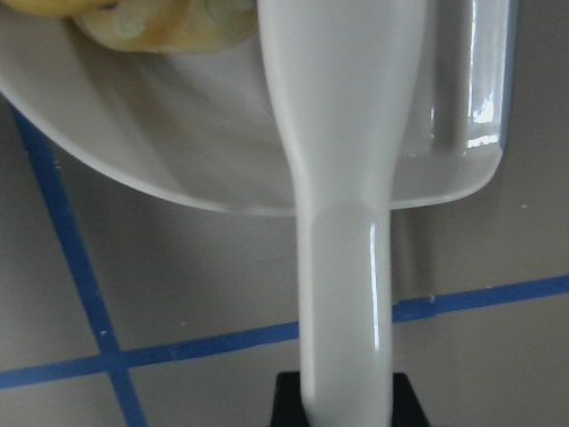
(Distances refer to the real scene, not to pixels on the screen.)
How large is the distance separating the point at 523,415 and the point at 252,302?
15.3 cm

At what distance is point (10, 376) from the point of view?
0.255 m

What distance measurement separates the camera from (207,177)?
6.93 inches

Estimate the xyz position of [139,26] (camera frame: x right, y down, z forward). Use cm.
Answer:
(-4.5, -5.8, 16.3)

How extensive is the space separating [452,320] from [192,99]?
0.513ft

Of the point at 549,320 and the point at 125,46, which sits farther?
the point at 549,320

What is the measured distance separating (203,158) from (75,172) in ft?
0.242

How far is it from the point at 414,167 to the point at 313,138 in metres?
0.117

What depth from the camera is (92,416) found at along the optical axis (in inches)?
10.40

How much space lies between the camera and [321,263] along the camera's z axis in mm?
110

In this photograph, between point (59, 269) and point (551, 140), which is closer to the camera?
point (551, 140)

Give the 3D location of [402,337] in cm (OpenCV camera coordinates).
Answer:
(5.6, 5.9, 24.5)

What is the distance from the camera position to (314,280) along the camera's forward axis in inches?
4.36

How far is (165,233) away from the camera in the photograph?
0.227m

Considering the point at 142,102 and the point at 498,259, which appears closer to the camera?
the point at 142,102

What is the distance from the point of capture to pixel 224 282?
0.772 feet

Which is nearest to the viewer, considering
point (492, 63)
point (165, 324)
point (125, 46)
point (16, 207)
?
point (125, 46)

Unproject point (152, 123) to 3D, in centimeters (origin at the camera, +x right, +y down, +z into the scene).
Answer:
(-4.3, -3.0, 17.5)

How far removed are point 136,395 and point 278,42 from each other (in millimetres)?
212

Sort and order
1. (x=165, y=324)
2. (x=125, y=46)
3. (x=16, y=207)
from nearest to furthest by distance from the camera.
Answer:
(x=125, y=46)
(x=16, y=207)
(x=165, y=324)

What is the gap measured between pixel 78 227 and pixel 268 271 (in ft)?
0.272

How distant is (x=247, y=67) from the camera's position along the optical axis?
0.168 m

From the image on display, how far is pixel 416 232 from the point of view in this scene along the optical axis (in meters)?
0.225
